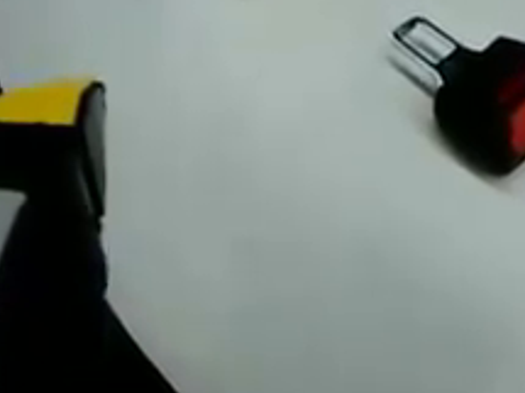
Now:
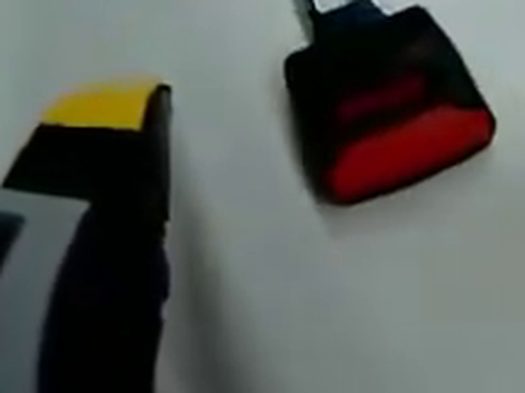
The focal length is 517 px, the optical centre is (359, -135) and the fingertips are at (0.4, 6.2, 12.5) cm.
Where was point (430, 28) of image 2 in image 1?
[518, 44]
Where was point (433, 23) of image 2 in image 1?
[518, 42]
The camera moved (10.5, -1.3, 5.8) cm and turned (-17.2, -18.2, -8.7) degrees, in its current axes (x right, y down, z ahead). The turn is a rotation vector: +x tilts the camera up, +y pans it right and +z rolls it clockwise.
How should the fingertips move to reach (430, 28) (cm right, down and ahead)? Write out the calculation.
In image 1: (518, 44)
Lens distortion: noticeable, but triangulation still works here
Corrected for the turn = (518, 44) rotated by (17.2, 18.2, 8.7) degrees = (684, -68)
Disparity in x = 684 - 430 = 254 px
Pixels from centre = 684 - 359 = 325 px
Depth = (focal length × move right - pixels from centre × move ahead) / disparity = (517 × 10.5 - 325 × 5.8) / 254 = (5428.5 - 1885) / 254 = 3543.5 / 254 = 14.0 cm
Right of the camera ≈ 2.0 cm
Down from the camera ≈ 4.6 cm
From the fingertips = (right, down, depth) - fingertips = (2.0, 4.6, 14.0) - (0.4, 6.2, 12.5) = (1.6, -1.6, 1.5) cm
Between the fingers? maybe
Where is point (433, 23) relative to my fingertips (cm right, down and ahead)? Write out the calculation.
In image 1: (518, 42)
Lens distortion: noticeable, but triangulation still works here
Corrected for the turn = (518, 42) rotated by (17.2, 18.2, 8.7) degrees = (685, -70)
Disparity in x = 685 - 433 = 252 px
Pixels from centre = 685 - 359 = 326 px
Depth = (focal length × move right - pixels from centre × move ahead) / disparity = (517 × 10.5 - 326 × 5.8) / 252 = (5428.5 - 1890.8) / 252 = 3537.7 / 252 = 14.0 cm
Right of the camera ≈ 2.1 cm
Down from the camera ≈ 4.4 cm
From the fingertips = (right, down, depth) - fingertips = (2.1, 4.4, 14.0) - (0.4, 6.2, 12.5) = (1.7, -1.8, 1.5) cm
Between the fingers? maybe
